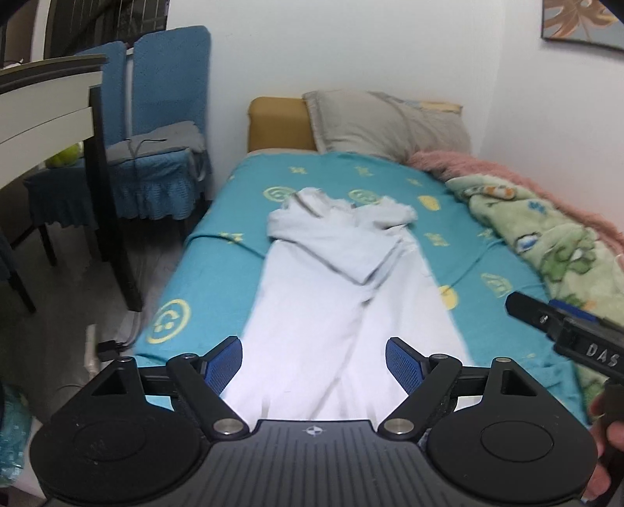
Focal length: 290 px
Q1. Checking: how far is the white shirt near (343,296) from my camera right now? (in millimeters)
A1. 366 millimeters, roughly.

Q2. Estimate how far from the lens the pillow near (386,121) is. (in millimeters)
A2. Its depth is about 927 millimeters.

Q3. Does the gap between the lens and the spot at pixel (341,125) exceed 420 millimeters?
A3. yep

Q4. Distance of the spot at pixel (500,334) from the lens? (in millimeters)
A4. The spot at pixel (500,334) sits about 366 millimeters away.

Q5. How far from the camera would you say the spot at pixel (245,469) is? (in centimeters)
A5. 4.6 centimeters or so.

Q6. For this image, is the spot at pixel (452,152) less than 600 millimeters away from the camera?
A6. nope

